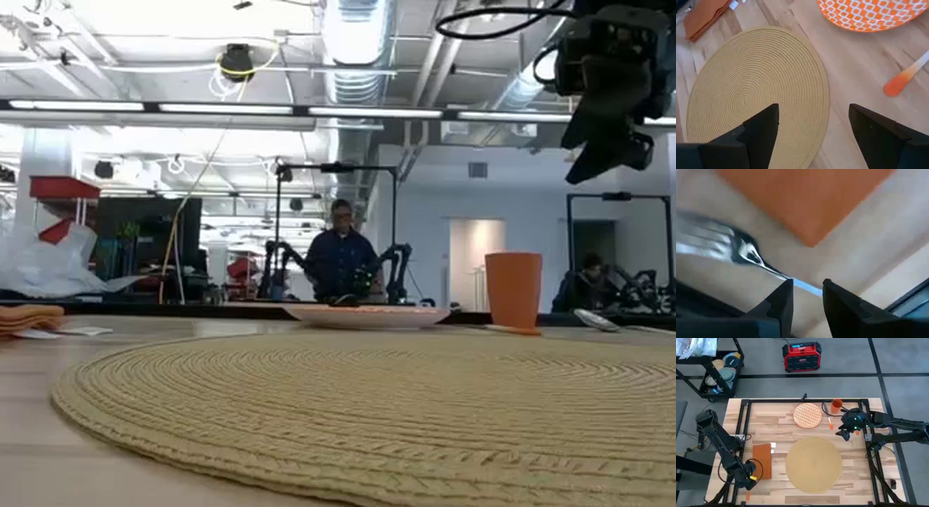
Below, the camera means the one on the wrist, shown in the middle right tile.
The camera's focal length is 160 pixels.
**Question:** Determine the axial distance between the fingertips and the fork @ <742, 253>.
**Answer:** Approximately 1.5cm

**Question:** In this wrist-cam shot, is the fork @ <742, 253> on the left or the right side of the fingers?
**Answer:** Left

